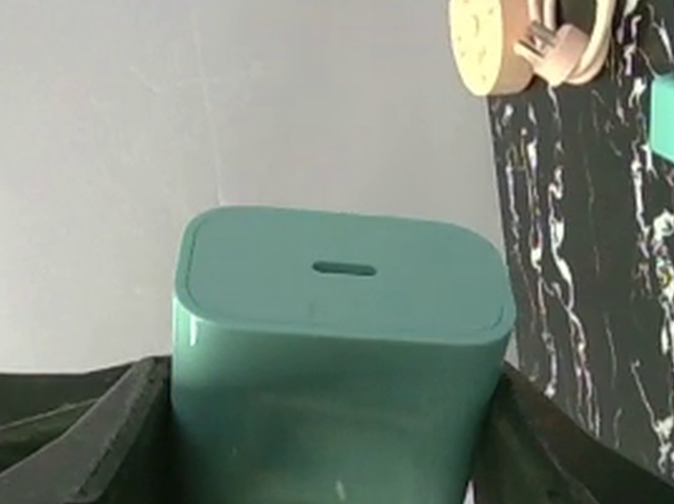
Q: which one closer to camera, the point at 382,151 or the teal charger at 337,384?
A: The teal charger at 337,384
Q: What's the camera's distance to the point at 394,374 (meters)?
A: Approx. 0.116 meters
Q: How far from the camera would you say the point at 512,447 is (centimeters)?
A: Approx. 11.1 centimeters
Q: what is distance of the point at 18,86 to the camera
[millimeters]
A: Approx. 756 millimeters
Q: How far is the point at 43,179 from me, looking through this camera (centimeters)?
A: Approx. 76.5 centimeters
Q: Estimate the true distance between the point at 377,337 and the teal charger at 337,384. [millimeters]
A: Approx. 8 millimeters
